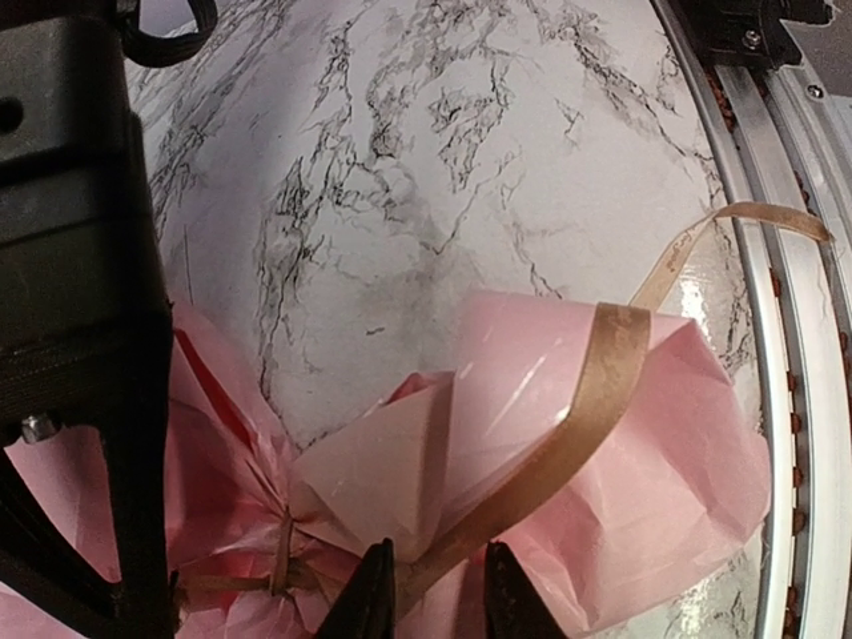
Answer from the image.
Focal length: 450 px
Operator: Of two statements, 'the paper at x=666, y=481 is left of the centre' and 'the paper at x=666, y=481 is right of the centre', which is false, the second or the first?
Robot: the first
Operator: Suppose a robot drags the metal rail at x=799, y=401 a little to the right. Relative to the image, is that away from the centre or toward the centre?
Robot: away from the centre
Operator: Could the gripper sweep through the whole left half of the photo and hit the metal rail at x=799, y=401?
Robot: no
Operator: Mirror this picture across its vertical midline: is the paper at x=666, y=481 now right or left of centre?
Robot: left
